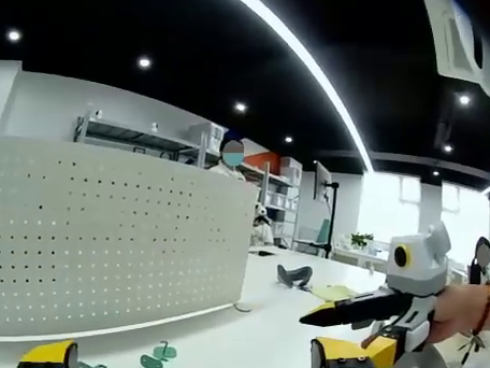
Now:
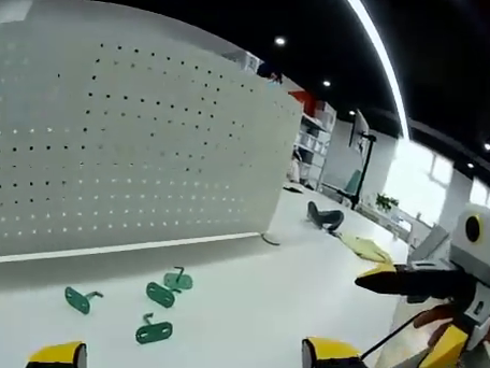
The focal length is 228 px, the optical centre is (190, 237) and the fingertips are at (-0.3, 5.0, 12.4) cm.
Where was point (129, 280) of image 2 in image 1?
[125, 354]
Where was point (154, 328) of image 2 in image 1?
out of view
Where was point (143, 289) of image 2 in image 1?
[137, 361]
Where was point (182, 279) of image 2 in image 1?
[167, 350]
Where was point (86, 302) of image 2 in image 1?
out of view
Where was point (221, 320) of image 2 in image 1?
out of view
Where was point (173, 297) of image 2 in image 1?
[162, 365]
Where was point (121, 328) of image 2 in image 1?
out of view
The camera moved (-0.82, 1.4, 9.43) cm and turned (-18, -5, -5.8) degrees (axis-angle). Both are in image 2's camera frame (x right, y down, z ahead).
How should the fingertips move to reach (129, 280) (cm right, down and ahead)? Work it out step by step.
Match in image 1: (125, 354)
Lens distortion: too large to triangulate
Depth by eye ≈ 33.0 cm
Right of the camera ≈ -9.2 cm
Down from the camera ≈ 6.4 cm
Offset = (right, down, depth) − fingertips = (-9.2, 6.4, 33.0) − (-0.3, 5.0, 12.4) = (-8.9, 1.4, 20.6) cm
Would closing now pinch that exact spot? no
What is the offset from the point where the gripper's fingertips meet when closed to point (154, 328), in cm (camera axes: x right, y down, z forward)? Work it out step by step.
Match in image 1: out of view, so can't triangulate
Depth by eye ≈ 23.8 cm
Right of the camera ≈ -4.0 cm
Down from the camera ≈ 10.2 cm
Offset = (right, down, depth) − fingertips = (-4.0, 10.2, 23.8) − (-0.3, 5.0, 12.4) = (-3.7, 5.2, 11.4) cm
Would closing now pinch that exact spot? no
